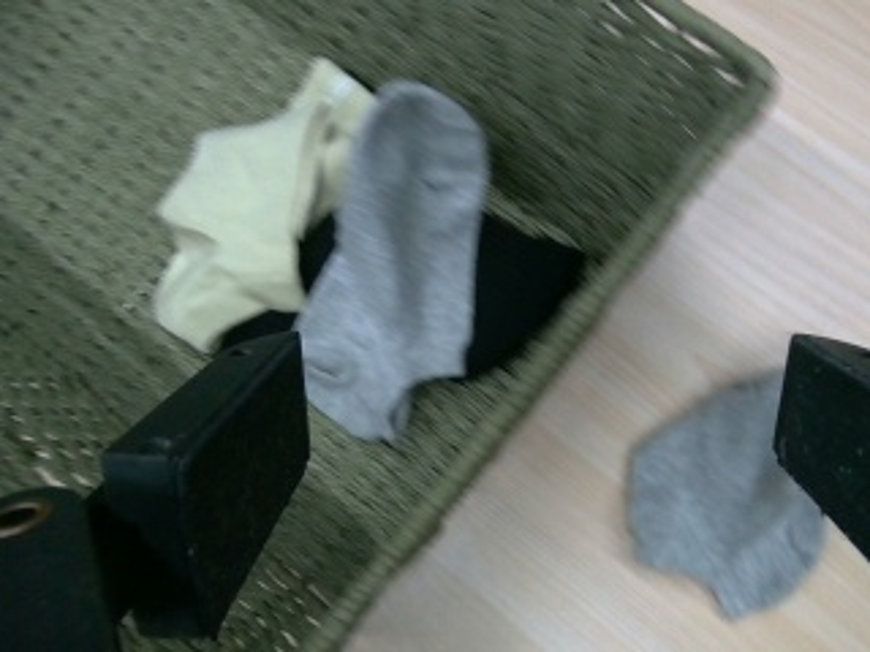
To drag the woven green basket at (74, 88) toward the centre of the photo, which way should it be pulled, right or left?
Right
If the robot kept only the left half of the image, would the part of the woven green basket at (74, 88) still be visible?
Yes
